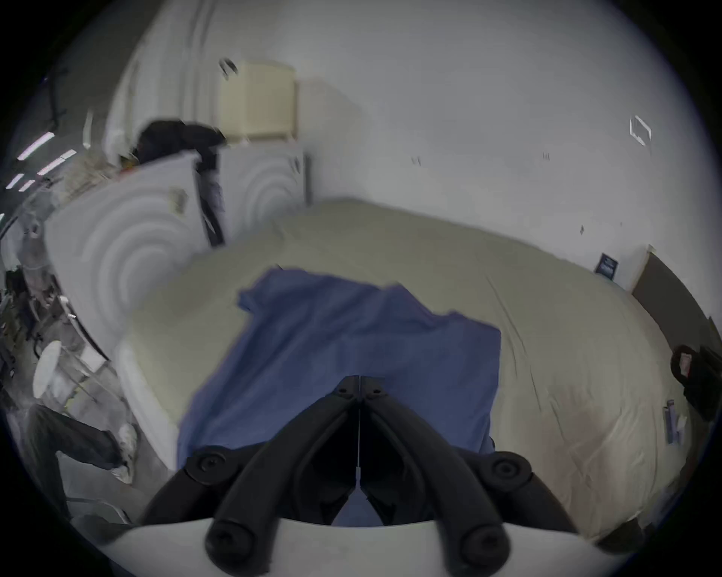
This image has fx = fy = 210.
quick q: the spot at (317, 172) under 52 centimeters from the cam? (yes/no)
No.

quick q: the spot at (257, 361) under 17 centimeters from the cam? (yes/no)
No.

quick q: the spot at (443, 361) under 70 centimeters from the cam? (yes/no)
Yes.

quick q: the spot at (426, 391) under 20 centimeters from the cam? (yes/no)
No.

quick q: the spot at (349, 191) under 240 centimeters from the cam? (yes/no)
Yes.

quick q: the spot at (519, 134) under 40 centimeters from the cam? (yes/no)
No.

